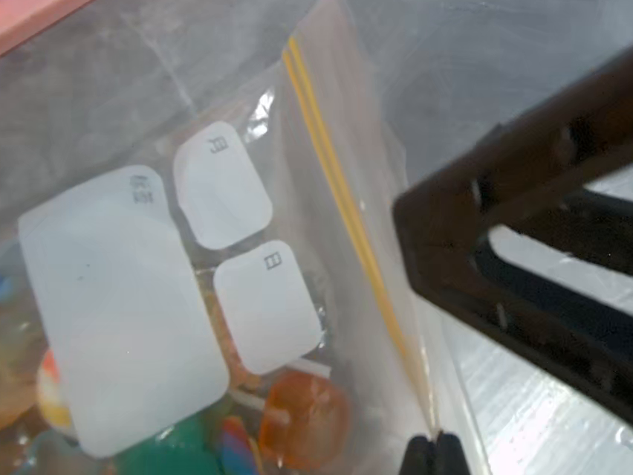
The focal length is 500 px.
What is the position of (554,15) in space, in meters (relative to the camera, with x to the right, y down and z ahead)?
(0.083, -0.073, 0.155)

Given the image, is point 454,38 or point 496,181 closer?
point 496,181

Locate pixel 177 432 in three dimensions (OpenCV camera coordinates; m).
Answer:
(-0.026, 0.036, 0.116)

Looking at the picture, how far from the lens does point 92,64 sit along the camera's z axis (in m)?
0.152

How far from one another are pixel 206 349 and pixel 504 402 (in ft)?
0.273

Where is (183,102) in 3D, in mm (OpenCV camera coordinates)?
(-36, -36, 151)

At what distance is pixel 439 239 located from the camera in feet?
0.292

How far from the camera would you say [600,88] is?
52 millimetres

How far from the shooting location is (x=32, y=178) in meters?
0.149

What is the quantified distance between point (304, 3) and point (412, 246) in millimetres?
94

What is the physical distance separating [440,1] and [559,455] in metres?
0.138

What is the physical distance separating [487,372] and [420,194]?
7.7 centimetres

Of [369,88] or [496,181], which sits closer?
[496,181]

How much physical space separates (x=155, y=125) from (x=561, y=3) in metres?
0.137

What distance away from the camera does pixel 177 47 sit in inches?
6.02

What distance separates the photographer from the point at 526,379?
5.61 inches

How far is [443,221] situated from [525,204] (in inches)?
0.76

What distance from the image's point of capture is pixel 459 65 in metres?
0.153

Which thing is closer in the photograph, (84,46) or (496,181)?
(496,181)

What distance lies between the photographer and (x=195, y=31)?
0.504ft

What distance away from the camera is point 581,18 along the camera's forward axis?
6.11 inches
